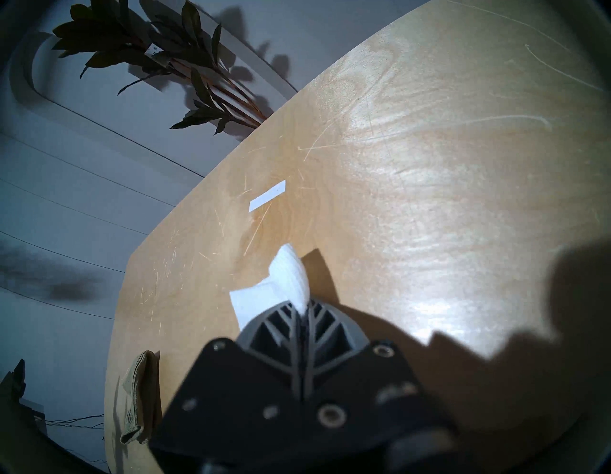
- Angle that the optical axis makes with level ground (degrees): 42°
